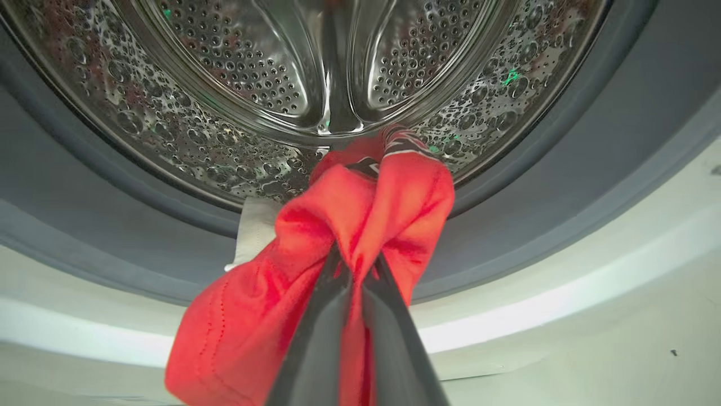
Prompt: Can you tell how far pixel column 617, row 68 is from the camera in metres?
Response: 0.123

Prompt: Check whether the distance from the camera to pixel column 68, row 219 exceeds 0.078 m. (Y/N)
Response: Y

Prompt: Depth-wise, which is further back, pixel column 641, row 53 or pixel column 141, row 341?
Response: pixel column 141, row 341

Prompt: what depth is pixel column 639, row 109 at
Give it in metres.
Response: 0.114

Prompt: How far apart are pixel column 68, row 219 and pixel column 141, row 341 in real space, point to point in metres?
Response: 0.123

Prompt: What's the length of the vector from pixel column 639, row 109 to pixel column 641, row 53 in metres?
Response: 0.025

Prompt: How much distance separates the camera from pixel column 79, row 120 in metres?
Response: 0.155

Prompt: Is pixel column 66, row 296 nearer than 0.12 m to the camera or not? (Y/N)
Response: N

